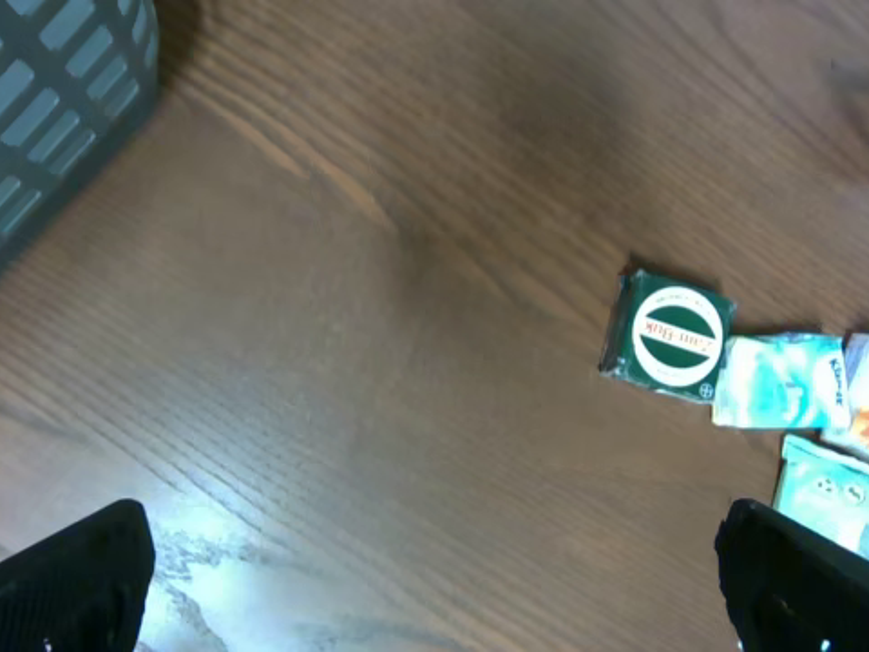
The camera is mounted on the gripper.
Are the gripper fingertips closer than 200 mm to the teal packet located at (781, 390)? Reply YES or NO. NO
Tell me the along-axis distance from the gripper's tips to the green box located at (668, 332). 225 mm
